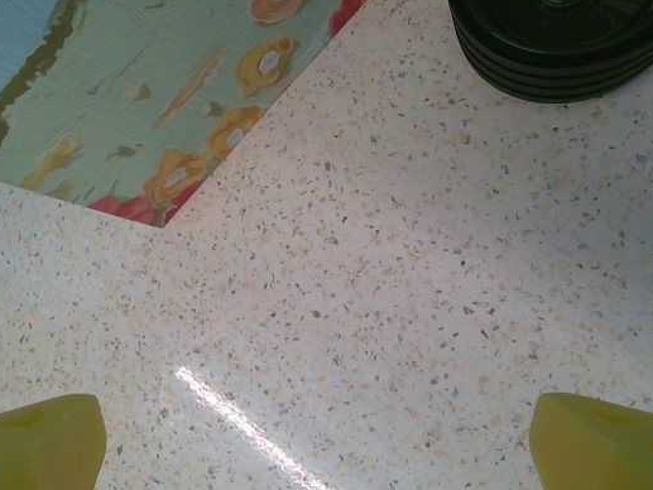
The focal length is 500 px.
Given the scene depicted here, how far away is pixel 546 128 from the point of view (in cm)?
22.0

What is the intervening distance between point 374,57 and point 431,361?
152mm

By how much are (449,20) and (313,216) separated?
0.12 meters

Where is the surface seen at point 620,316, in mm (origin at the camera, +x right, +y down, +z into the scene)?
(118, 29, 202)

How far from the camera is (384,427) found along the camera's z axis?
0.740ft

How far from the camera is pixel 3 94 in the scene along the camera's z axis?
0.518ft

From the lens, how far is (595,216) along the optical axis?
0.686ft

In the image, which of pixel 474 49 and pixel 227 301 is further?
pixel 227 301

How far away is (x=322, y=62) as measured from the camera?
26.0 cm

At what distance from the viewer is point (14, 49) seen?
151 mm

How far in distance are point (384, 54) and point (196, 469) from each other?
232 mm

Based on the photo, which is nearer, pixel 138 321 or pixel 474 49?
pixel 474 49

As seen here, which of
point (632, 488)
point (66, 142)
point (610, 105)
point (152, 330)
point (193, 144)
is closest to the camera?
point (632, 488)

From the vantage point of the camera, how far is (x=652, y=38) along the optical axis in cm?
16.6

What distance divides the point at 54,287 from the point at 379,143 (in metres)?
0.22

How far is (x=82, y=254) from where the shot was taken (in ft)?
0.97

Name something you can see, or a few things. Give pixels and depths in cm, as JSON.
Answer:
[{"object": "loose lids", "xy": [572, 3], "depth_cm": 18.5}]

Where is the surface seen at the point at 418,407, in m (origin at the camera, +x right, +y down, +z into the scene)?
(0.041, 0.072, 0.222)
